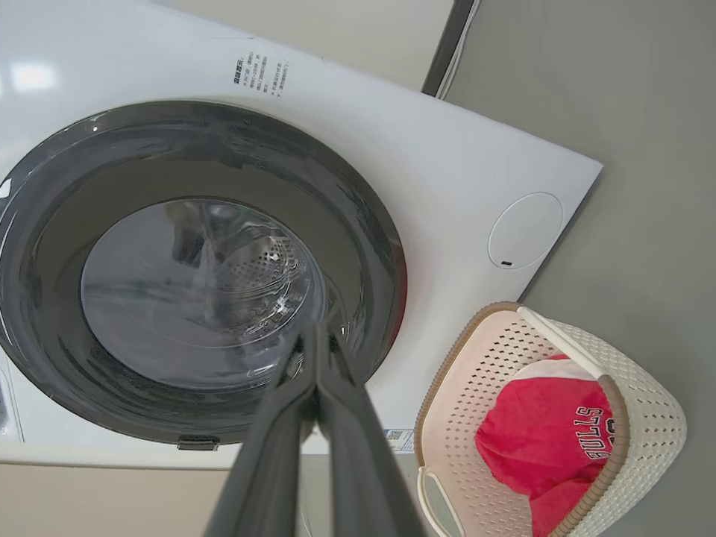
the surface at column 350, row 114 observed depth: 435 mm.
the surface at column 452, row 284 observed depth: 595 mm.
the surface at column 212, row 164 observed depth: 380 mm.
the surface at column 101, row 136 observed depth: 329 mm.
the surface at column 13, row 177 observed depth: 316 mm.
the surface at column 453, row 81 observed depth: 1009 mm.
